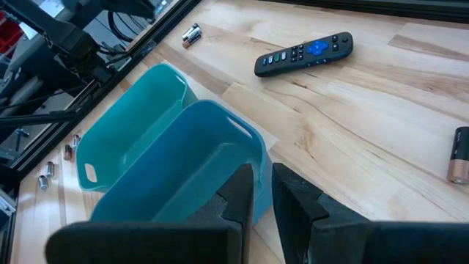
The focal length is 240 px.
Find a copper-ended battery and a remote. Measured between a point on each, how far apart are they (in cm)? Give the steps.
Copper-ended battery: at (458, 171), depth ≈ 19.0 cm
Remote: at (330, 48), depth ≈ 31.4 cm
Offset in the image plane ≈ 15.5 cm
Depth offset = 31.4 - 19.0 = 12.4 cm
Straight-line distance = sqrt(offset in the image plane^2 + depth offset^2) = sqrt(15.5^2 + 12.4^2) = 19.8 cm
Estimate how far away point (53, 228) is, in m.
0.444
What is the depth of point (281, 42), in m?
0.404
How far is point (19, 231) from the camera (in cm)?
50.1
